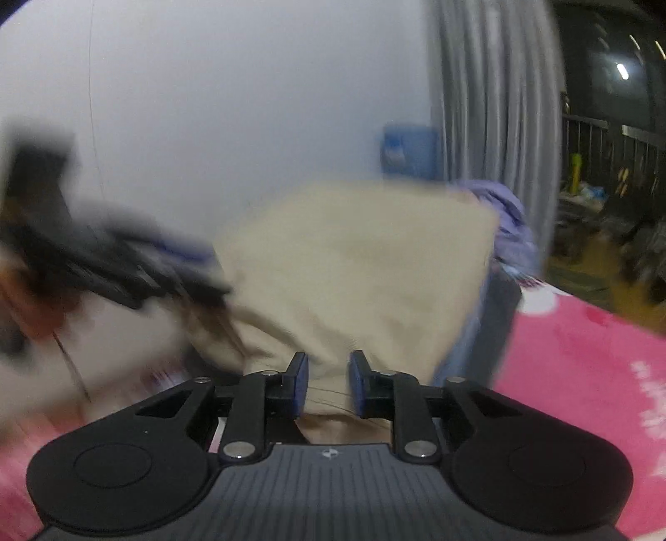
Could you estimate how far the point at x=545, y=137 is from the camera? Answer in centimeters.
Depth: 91.1 cm.
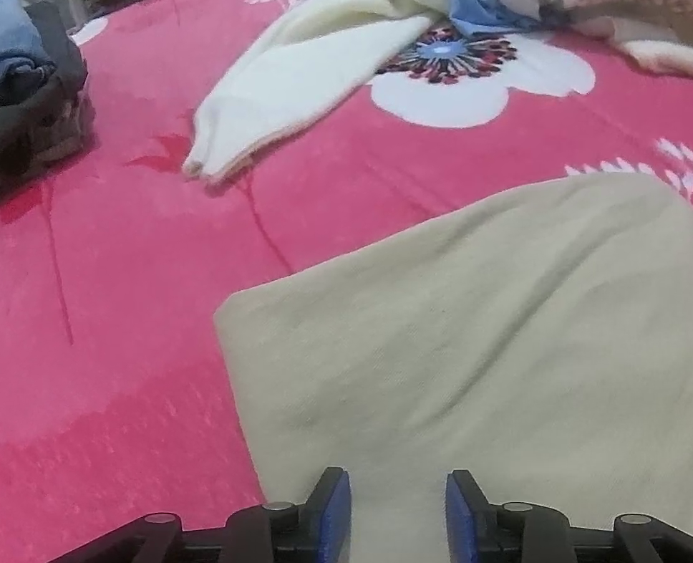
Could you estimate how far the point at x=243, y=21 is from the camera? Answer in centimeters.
Depth: 54.5 cm.
